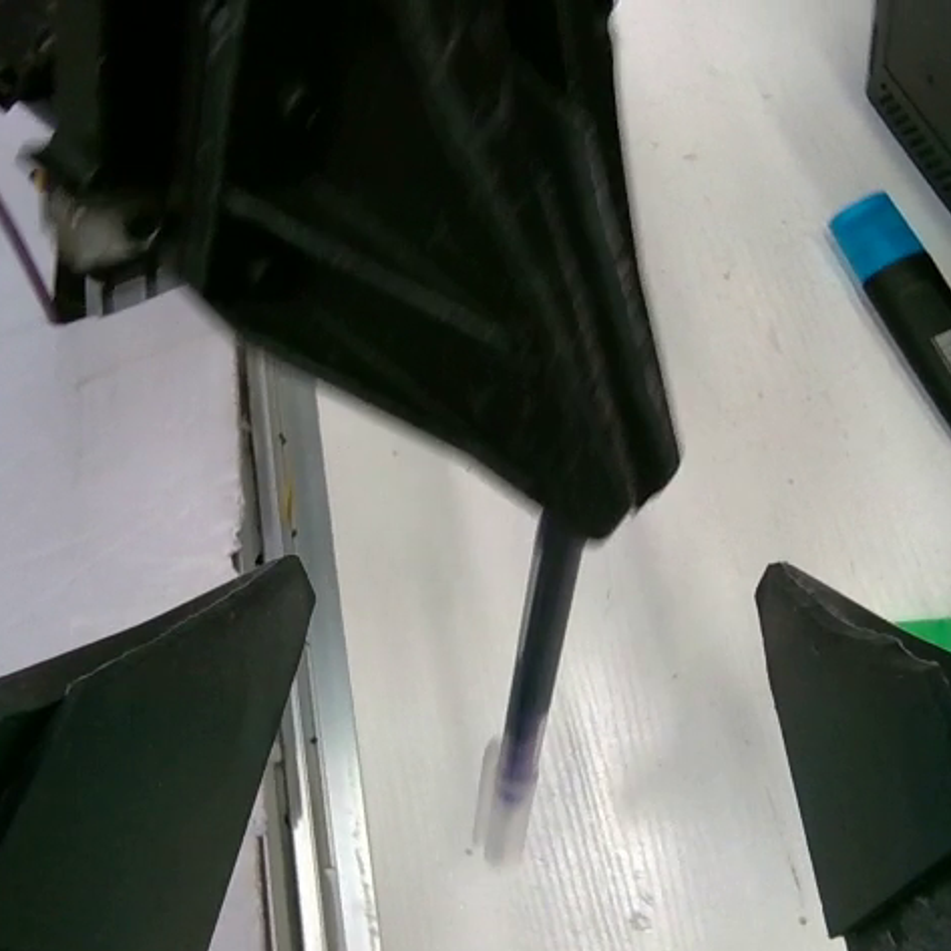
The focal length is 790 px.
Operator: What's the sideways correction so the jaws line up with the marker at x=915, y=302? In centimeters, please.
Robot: 13.8 to the right
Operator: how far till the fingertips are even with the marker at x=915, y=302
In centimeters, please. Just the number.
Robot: 16.3
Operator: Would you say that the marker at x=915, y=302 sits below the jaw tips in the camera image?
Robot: no
